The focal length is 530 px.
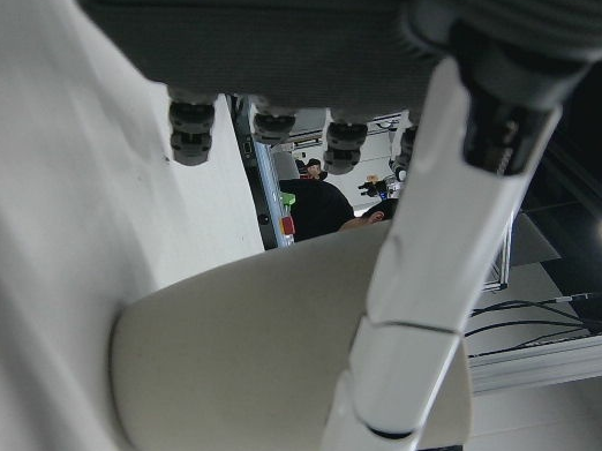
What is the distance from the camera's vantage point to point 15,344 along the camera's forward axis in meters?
0.121

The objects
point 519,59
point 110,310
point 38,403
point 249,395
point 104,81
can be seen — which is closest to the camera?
point 519,59

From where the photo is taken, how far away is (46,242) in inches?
5.69

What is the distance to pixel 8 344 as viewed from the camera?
11.9 cm

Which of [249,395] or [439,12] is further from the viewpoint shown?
[249,395]

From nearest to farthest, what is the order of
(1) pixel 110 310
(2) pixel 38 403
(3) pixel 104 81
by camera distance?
(2) pixel 38 403 → (1) pixel 110 310 → (3) pixel 104 81

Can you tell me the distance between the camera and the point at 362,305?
0.473ft

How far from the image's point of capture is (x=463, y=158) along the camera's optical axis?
7.4cm

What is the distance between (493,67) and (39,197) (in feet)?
0.406

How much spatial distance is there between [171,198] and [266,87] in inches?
7.79

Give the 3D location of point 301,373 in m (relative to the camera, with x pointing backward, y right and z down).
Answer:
(-0.143, 0.000, 0.040)

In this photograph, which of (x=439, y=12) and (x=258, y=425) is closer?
(x=439, y=12)

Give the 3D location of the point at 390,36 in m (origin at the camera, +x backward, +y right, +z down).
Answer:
(-0.081, 0.013, -0.028)

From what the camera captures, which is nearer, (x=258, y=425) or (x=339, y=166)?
(x=258, y=425)

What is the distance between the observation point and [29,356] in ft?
0.414

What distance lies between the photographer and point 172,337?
159mm

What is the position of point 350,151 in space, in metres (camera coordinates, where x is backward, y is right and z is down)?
(-0.182, 0.017, -0.025)

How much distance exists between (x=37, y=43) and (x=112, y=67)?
0.067 metres

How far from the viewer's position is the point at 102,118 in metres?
0.204

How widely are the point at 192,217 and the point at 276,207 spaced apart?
0.479 meters

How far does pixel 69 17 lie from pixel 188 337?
123 mm

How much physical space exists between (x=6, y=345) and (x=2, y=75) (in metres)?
0.070

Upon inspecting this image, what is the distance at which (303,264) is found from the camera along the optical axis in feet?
0.514
